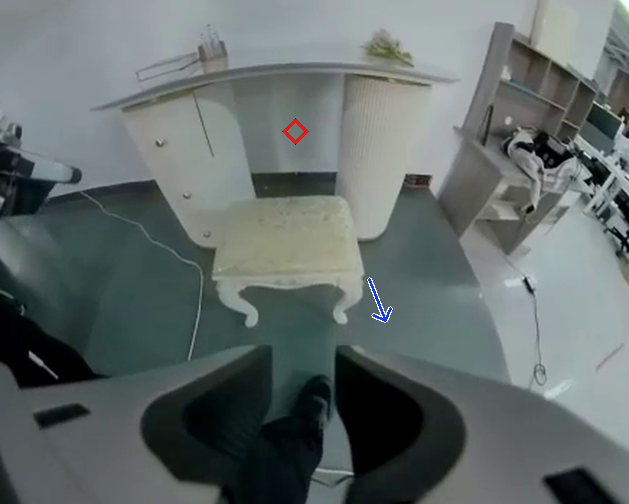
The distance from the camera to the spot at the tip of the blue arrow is 85.7 centimetres.
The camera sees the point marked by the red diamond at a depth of 107.3 centimetres.
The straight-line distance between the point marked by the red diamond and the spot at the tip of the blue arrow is 102.6 centimetres.
